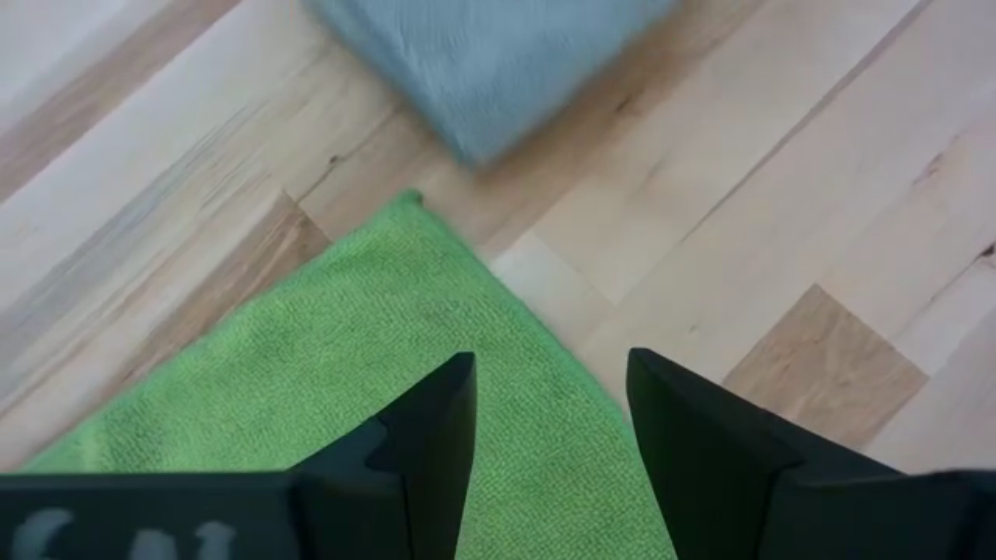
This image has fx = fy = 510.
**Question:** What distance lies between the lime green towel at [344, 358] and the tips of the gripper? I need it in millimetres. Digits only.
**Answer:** 103

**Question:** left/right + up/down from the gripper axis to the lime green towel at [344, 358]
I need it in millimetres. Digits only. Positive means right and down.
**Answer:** -69, 33

